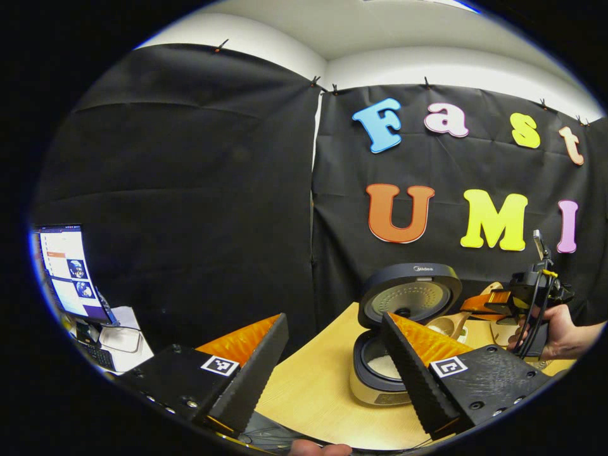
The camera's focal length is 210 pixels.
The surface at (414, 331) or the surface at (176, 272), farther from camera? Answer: The surface at (176, 272)
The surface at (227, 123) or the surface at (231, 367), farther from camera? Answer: The surface at (227, 123)
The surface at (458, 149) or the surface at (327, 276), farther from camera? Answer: The surface at (327, 276)
